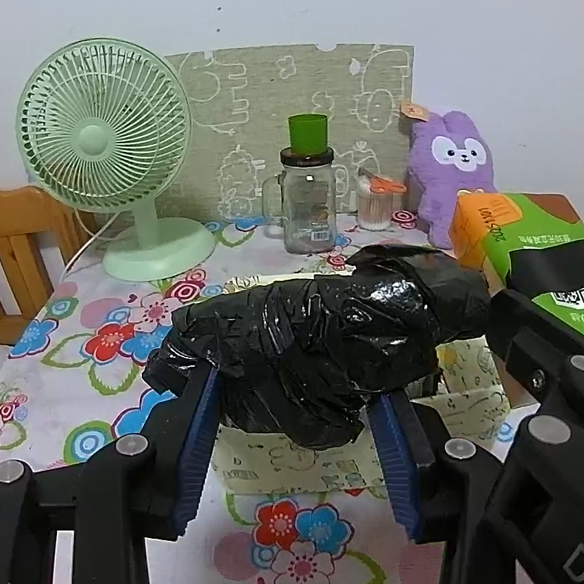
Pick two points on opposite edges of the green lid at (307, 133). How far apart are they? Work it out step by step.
Real size ≈ 5.4 cm
Edges: (307, 113), (308, 155)
Size in pixels = √((308 − 307)² + (155 − 113)²) = 42 px
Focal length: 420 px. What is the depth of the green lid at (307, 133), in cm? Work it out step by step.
Depth = focal length × real size / size in pixels = 420 × 5.4 / 42 = 54.0 cm
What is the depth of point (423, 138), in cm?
60.4
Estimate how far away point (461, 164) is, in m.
0.571
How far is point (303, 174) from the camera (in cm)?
54.1
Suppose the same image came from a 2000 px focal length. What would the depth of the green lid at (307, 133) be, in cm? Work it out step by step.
Depth = focal length × real size / size in pixels = 2000 × 5.4 / 42 = 257.1 cm
